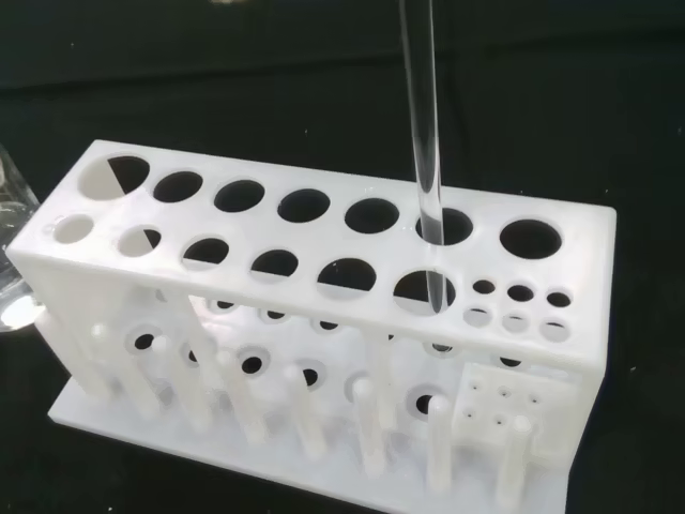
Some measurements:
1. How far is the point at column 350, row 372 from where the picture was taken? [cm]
30.5 centimeters
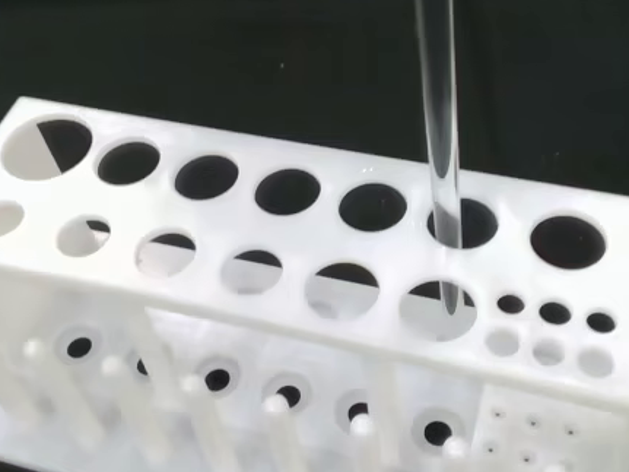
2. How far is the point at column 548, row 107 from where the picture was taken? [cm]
41.4 centimeters
